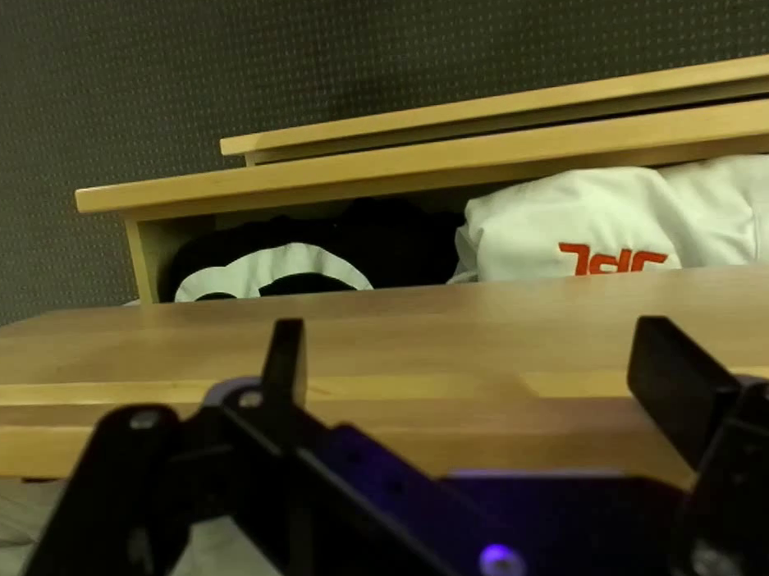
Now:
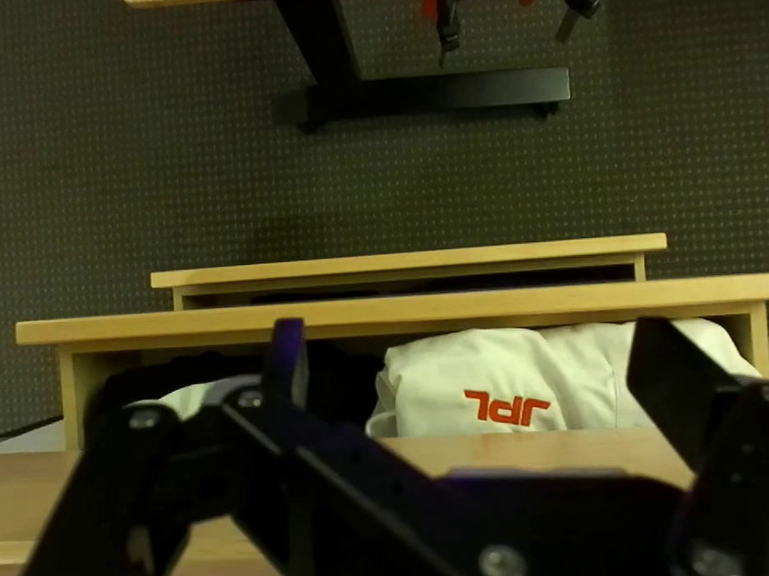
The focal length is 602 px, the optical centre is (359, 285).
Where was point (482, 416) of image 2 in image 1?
[580, 272]
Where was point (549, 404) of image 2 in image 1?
[666, 257]
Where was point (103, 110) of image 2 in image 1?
out of view
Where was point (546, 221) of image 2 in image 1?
[670, 60]
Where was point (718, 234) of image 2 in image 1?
out of view
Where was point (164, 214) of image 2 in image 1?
[244, 86]
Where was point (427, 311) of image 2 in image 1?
[515, 152]
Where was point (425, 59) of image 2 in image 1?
out of view
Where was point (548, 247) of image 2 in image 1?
[672, 76]
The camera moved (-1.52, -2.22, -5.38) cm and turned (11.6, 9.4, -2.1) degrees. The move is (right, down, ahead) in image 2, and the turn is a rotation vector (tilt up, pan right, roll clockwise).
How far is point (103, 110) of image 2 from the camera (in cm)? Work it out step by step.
Match in image 1: out of view, so can't triangulate
Depth ≈ 153.0 cm
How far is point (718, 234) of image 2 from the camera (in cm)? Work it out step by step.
Match in image 1: out of view, so can't triangulate
Depth ≈ 139.1 cm
